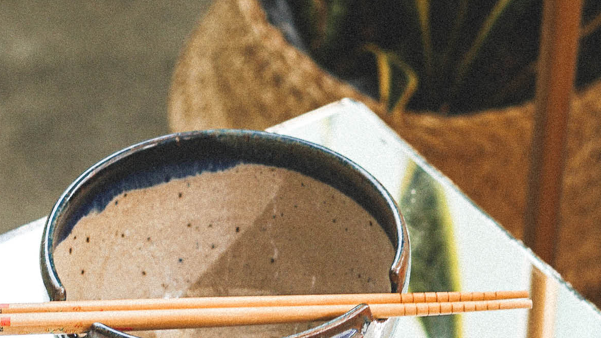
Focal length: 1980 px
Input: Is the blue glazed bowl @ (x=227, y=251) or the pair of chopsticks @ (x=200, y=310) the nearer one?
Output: The pair of chopsticks.
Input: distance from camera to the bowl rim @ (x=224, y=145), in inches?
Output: About 31.4 inches.
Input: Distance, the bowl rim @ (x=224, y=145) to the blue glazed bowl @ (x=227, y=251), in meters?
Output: About 0.058 meters.
